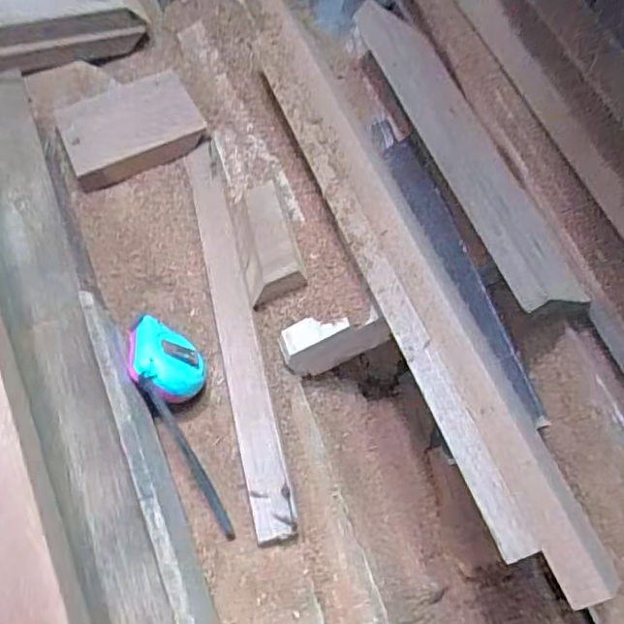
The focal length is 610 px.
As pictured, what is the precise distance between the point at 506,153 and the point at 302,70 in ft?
0.77

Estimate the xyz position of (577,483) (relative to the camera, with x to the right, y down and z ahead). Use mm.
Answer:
(245, 158, 562)

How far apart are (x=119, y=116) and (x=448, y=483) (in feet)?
1.74

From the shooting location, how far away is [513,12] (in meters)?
0.69

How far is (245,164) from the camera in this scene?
0.65 meters

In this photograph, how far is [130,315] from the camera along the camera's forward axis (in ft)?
1.89

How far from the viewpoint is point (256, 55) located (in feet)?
2.26

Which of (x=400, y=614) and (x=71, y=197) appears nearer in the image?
(x=400, y=614)

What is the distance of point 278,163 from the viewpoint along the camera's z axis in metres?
0.64

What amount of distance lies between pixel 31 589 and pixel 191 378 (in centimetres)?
21.0

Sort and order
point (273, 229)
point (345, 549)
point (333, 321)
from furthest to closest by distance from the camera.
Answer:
1. point (273, 229)
2. point (333, 321)
3. point (345, 549)

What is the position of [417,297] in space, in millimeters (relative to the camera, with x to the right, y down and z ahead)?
(87, -12, 501)

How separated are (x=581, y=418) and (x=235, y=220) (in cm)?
38.6

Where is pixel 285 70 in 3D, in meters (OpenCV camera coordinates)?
(-0.028, -0.255, 0.643)

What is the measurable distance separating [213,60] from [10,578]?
2.028ft

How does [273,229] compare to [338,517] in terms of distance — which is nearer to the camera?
[338,517]

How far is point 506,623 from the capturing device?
0.58 meters

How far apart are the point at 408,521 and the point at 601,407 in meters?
0.21

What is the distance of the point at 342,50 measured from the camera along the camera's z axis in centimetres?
75.5

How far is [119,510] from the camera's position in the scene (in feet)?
1.34

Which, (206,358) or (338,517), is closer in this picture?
(338,517)

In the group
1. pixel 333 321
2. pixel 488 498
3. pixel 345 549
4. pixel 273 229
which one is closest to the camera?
pixel 488 498

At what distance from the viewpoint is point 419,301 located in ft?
1.64
